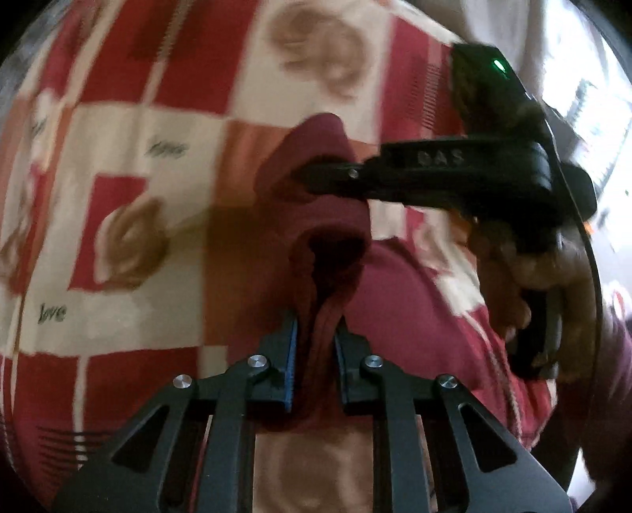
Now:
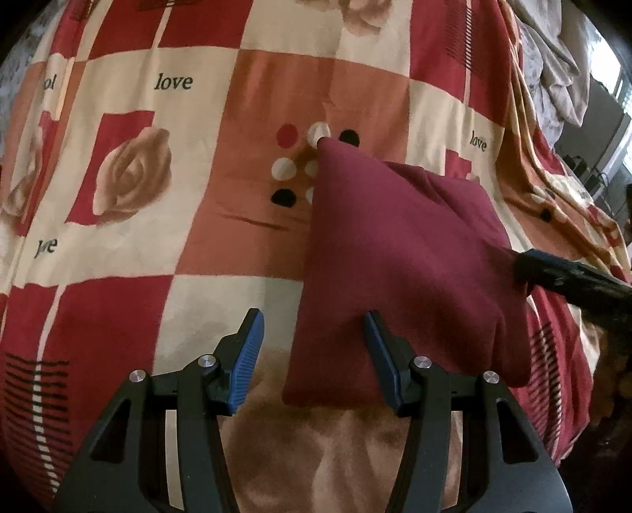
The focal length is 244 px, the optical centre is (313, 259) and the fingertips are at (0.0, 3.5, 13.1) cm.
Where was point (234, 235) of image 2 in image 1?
[244, 308]
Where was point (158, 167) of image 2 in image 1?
[156, 238]
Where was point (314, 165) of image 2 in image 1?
[297, 235]
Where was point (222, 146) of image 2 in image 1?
[214, 219]
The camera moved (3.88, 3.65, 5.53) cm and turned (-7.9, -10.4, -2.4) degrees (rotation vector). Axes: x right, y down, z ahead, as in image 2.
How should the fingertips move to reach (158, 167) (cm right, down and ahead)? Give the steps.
In image 1: (156, 238)
Lens distortion: too large to triangulate
Depth by eye ≈ 23.9 cm
Right of the camera ≈ -18.9 cm
Down from the camera ≈ -11.2 cm
Offset = (right, down, depth) - fingertips = (-18.9, -11.2, 23.9) - (0.0, 3.5, 13.1) = (-18.9, -14.7, 10.8) cm
Is that point where the fingertips would close? no
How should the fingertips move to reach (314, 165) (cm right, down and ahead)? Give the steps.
In image 1: (297, 235)
Lens distortion: too large to triangulate
Depth by eye ≈ 28.7 cm
Right of the camera ≈ 0.1 cm
Down from the camera ≈ -11.7 cm
Offset = (right, down, depth) - fingertips = (0.1, -11.7, 28.7) - (0.0, 3.5, 13.1) = (0.1, -15.2, 15.6) cm
Is that point where the fingertips would close? no
